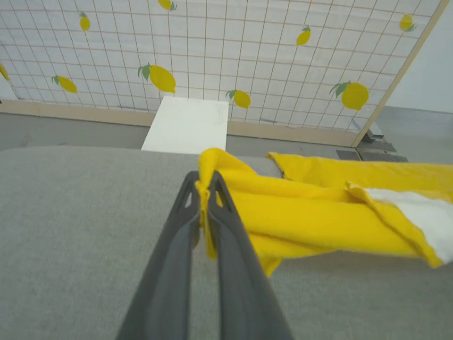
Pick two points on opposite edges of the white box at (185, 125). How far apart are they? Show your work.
True span ≈ 21.8 cm
Edges: (152, 122), (227, 129)
Apparent span = √((227 − 152)² + (129 − 122)²) = 75 px
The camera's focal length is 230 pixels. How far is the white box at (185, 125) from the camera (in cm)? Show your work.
Depth = focal length × true span / apparent span = 230 × 21.8 / 75 = 66.9 cm
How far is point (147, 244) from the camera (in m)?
0.202
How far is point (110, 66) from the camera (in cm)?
70.4
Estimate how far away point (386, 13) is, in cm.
52.1
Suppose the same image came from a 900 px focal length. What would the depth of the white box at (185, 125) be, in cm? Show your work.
Depth = focal length × true span / apparent span = 900 × 21.8 / 75 = 261.6 cm
